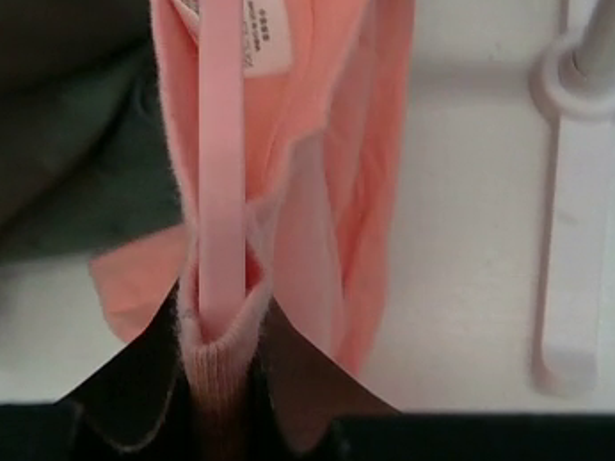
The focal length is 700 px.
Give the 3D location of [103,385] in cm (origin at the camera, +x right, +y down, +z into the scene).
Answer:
(-2.6, 2.0, 8.8)

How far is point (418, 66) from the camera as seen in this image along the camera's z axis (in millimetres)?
473

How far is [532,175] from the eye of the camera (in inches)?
17.74

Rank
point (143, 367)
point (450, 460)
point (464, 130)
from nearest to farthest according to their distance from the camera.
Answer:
1. point (450, 460)
2. point (143, 367)
3. point (464, 130)

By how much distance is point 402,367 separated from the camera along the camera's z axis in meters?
0.446

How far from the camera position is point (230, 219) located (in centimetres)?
10.2

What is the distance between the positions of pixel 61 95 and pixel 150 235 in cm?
11.6

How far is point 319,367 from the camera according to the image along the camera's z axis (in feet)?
0.323

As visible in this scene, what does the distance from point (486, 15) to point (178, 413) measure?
0.437 meters

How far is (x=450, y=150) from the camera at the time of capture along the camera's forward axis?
0.461m

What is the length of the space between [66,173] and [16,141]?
1.84 inches

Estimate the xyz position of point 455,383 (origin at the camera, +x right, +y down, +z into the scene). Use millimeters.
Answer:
(88, 92, 440)

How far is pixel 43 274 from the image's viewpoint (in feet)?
1.627

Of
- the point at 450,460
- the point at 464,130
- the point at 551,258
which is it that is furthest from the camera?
the point at 464,130

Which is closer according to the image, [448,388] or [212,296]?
[212,296]

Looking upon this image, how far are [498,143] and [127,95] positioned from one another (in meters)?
0.242

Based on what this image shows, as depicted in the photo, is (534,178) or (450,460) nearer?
(450,460)

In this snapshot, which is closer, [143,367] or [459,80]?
[143,367]

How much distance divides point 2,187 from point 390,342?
25.5 cm

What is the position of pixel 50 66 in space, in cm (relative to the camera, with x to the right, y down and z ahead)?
(-15.4, -9.8, 40.2)

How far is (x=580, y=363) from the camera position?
0.412 meters

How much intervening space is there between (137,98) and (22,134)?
0.263ft

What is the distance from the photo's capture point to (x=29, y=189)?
0.415 metres
